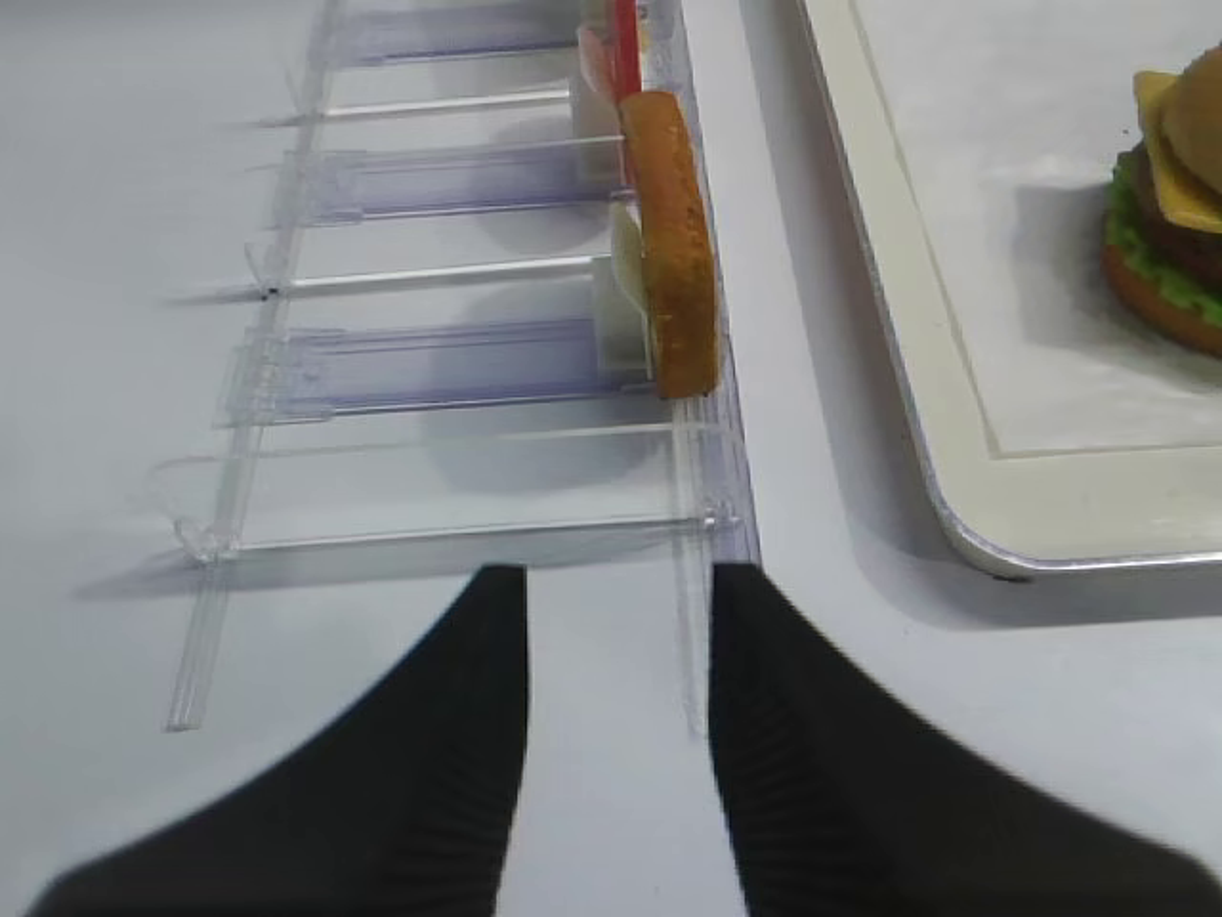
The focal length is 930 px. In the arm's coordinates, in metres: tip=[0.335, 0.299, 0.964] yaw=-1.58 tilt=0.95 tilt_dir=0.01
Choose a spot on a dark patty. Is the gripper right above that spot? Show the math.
Dark patty: pixel (1190, 249)
Where the gripper would land: (628, 862)
Offset right in the image ≈ 0.211 m
Offset up in the image ≈ 0.199 m
Image right, in the arm's axes = (cos(yaw), sin(yaw)) = (cos(-1.58), sin(-1.58)) = (-0.009, -1.000)
Image up, in the arm's axes = (-sin(yaw), cos(yaw)) = (1.000, -0.009)
Move = offset right * image right + offset up * image up = 0.211 * (-0.009, -1.000) + 0.199 * (1.000, -0.009) = (0.197, -0.213) m
Goal = tip + move = (0.335, 0.299) + (0.197, -0.213) = (0.532, 0.086) m
Length of the move = sqrt(0.197^2 + (-0.213)^2) = 0.290 m
Lined up (within 0.02 m)? 0.290 >= 0.02, so no
